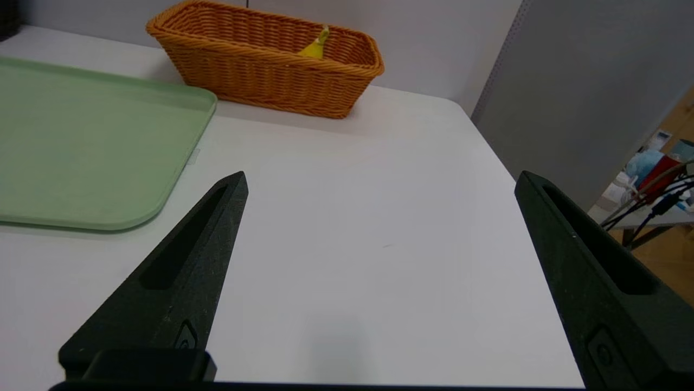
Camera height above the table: 0.22 m.
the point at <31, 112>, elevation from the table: 0.00 m.
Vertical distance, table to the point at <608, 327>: 0.17 m.
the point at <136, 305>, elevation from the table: 0.16 m.
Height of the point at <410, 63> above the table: 0.04 m.
